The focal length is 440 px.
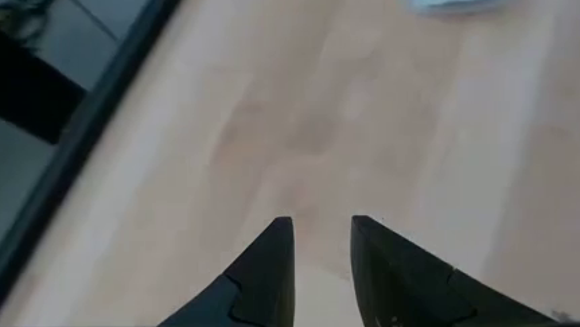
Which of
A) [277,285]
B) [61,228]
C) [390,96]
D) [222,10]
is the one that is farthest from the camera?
[222,10]

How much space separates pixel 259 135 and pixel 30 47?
6.970ft

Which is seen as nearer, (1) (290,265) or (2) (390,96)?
(1) (290,265)

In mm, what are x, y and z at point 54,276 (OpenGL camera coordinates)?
(-172, -82, -313)

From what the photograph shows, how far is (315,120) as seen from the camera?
0.960 ft

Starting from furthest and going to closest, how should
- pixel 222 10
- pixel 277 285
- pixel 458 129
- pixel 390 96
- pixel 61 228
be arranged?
pixel 222 10, pixel 61 228, pixel 390 96, pixel 458 129, pixel 277 285

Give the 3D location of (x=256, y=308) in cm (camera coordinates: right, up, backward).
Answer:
(-0.5, -2.1, -6.3)

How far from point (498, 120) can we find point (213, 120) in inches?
7.51

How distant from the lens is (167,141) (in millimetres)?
330

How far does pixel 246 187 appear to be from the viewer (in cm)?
28.9

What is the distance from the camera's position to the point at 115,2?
1.90 meters

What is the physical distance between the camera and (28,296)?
313mm

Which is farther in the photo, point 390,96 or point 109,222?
point 109,222

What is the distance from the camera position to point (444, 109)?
10.40 inches

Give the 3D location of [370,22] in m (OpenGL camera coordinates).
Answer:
(0.058, 0.101, -0.311)

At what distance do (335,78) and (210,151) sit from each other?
10.2 cm

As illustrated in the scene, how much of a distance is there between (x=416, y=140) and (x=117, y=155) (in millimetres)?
227

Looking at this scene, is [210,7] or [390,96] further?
[210,7]

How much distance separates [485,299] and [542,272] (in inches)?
6.94

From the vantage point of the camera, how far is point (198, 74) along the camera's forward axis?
0.35 m

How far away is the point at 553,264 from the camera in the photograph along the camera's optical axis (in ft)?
0.70

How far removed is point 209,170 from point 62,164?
0.13m

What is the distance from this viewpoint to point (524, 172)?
0.767ft
